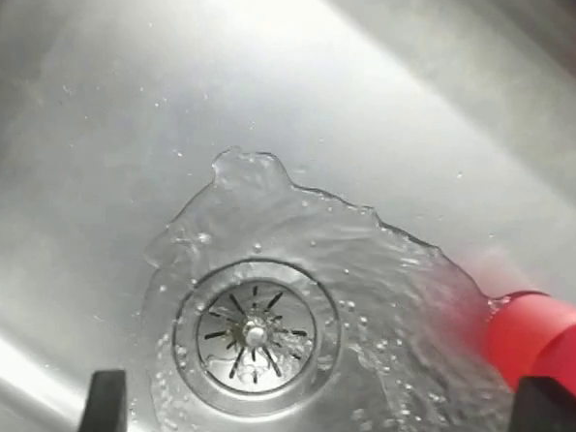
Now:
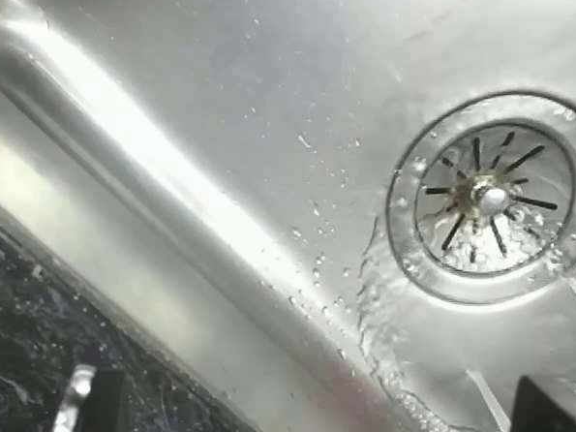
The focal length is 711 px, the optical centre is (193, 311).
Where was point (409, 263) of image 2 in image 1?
[203, 393]
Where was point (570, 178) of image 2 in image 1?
[308, 312]
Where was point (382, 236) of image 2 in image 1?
[175, 376]
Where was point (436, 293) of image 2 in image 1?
[232, 412]
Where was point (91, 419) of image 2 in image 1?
on the gripper
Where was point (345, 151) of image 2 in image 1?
[132, 321]
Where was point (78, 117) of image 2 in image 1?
out of view
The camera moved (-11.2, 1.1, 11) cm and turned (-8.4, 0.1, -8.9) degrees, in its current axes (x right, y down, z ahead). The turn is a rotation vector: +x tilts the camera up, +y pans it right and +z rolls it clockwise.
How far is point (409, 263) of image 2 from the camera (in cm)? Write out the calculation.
In image 1: (203, 393)
Lens distortion: small
With the camera's turn undone = (203, 393) rotated by (8.4, -0.1, 8.9) degrees = (197, 289)
Disparity in x = 197 - 409 = -212 px
Pixels from centre = 197 - 193 = 4 px
Depth = (focal length · move right - pixels from centre · move ahead) / disparity = (711 · (-11.2) - 4 · 11) / (-212) = (-7963.2 - 44) / (-212) = -8007.2 / (-212) = 37.8 cm
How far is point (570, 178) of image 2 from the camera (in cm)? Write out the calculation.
In image 1: (308, 312)
Lens distortion: small
With the camera's turn undone = (308, 312) rotated by (8.4, -0.1, 8.9) degrees = (314, 225)
Disparity in x = 314 - 570 = -256 px
Pixels from centre = 314 - 193 = 121 px
Depth = (focal length · move right - pixels from centre · move ahead) / disparity = (711 · (-11.2) - 121 · 11) / (-256) = (-7963.2 - 1331) / (-256) = -9294.2 / (-256) = 36.3 cm
